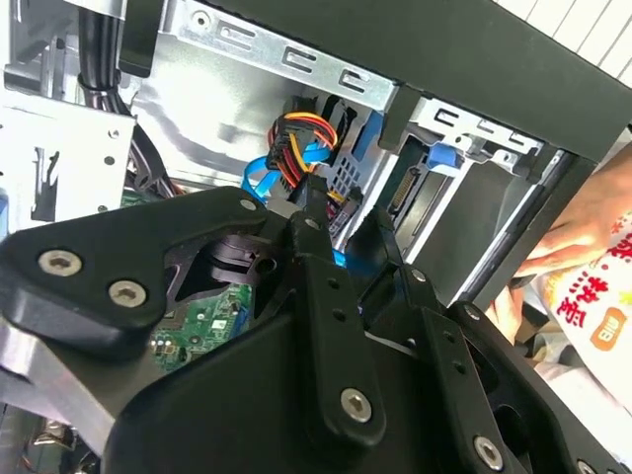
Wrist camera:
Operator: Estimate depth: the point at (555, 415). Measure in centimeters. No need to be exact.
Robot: about 9 cm
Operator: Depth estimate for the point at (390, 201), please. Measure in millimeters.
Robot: about 205 mm
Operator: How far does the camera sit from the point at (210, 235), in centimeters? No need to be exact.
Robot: about 10 cm
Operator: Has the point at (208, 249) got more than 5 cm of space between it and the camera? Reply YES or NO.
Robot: YES
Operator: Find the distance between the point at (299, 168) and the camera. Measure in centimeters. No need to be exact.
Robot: about 21 cm
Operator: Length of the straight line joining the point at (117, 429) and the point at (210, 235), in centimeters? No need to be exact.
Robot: about 5 cm
